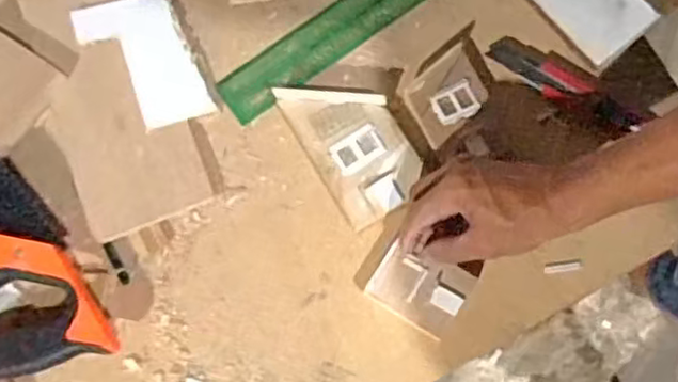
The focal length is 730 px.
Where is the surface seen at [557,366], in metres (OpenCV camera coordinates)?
(0.406, 0.327, 1.317)

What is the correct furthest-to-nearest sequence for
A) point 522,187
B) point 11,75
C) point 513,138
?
point 11,75, point 513,138, point 522,187

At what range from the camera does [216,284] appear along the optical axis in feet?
2.02

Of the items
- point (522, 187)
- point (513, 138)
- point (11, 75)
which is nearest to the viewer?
point (522, 187)

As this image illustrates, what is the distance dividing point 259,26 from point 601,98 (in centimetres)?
31.0

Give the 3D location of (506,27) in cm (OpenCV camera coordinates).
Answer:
(14.9, -14.6, 63.9)

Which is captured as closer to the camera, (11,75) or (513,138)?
(513,138)

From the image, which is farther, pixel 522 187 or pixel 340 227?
pixel 340 227

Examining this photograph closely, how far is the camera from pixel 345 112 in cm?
62.1

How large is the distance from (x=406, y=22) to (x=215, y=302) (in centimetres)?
29.6

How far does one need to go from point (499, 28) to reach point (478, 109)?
0.09 m

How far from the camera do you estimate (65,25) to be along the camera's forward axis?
0.68 m

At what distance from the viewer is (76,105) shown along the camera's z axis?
2.146 ft

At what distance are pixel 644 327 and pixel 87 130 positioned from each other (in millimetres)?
1048

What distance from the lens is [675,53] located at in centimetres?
144.8

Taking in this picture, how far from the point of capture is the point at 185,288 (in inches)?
24.32

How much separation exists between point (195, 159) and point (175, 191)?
32 millimetres

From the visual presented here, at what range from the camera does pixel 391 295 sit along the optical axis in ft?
1.88

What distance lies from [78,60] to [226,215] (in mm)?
192

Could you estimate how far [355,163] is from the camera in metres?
0.61

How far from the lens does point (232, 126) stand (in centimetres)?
65.1

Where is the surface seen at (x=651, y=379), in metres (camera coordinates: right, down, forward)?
(0.570, 0.344, 1.275)
